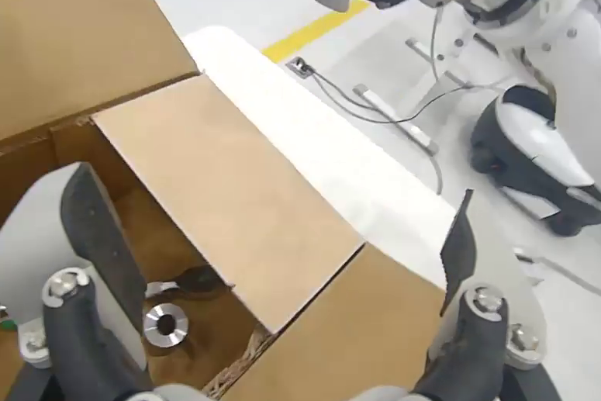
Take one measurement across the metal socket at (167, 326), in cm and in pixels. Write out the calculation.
True size ~ 4.0 cm
Edges: (167, 302), (167, 349)
Size in the image = 349 - 302 = 47 px
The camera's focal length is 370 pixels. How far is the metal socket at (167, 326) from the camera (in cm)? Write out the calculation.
Depth = focal length * true size / size in the image = 370 * 4.0 / 47 = 31.5 cm
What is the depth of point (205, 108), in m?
0.347
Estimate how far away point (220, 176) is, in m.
0.309
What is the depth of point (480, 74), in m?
2.364
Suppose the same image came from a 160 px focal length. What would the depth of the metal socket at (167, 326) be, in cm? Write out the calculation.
Depth = focal length * true size / size in the image = 160 * 4.0 / 47 = 13.6 cm
